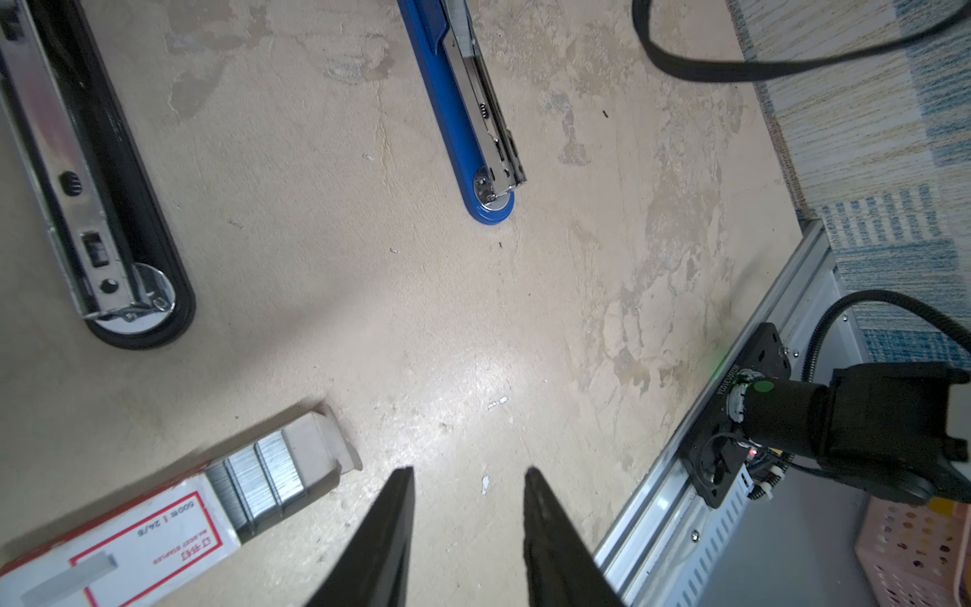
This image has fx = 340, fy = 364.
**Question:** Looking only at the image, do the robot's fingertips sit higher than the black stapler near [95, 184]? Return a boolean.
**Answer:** False.

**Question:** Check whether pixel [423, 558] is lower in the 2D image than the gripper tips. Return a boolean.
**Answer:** True.

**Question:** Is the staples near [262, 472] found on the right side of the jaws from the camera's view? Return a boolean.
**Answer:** false

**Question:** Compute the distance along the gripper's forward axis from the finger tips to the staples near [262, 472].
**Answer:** Approx. 5.3 centimetres.

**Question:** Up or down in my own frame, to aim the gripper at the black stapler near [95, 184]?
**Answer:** It's up in the gripper's frame.

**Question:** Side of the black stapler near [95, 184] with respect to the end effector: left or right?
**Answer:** Confirmed: left.

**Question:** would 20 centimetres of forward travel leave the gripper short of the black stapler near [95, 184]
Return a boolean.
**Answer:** false

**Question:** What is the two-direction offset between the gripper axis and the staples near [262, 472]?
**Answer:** You'd move 9.9 centimetres to the left and 6.2 centimetres down.

